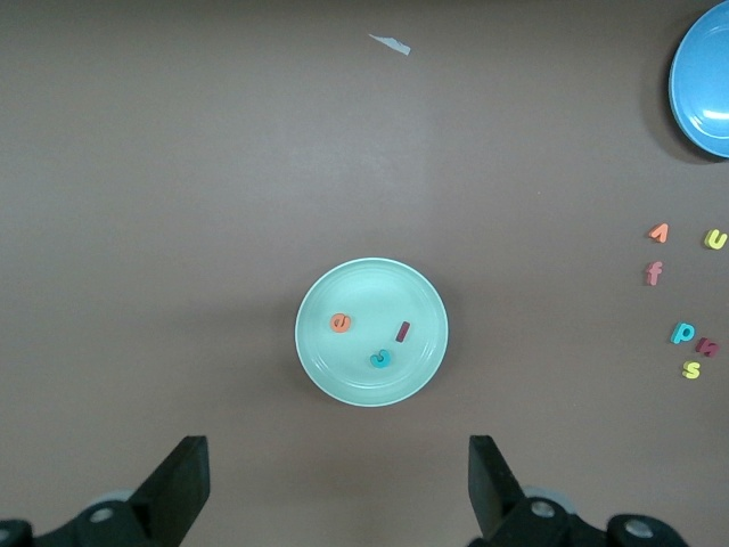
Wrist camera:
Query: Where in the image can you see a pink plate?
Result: I'd need a view that shows the pink plate, and this one doesn't.
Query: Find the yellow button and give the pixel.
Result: This image doesn't seem to have a yellow button in it.
Query: How far is the surface at (549, 206) from me, looking through this camera?
Result: 0.588 m
